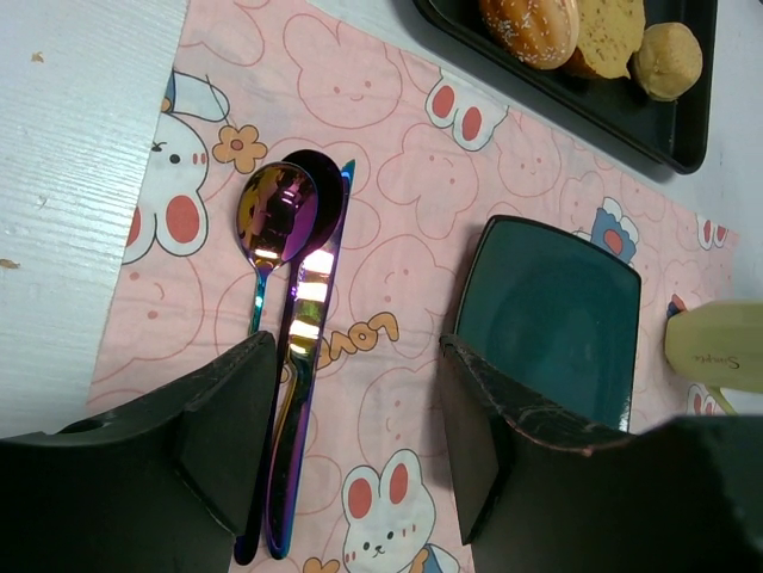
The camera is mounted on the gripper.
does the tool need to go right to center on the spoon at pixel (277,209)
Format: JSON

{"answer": false}

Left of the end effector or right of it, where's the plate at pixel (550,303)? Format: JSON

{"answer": "right"}

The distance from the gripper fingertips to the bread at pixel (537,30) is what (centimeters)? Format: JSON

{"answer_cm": 25.4}

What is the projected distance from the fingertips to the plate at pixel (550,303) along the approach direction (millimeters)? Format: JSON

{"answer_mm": 120}

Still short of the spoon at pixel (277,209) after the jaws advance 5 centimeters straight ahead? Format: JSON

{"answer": true}

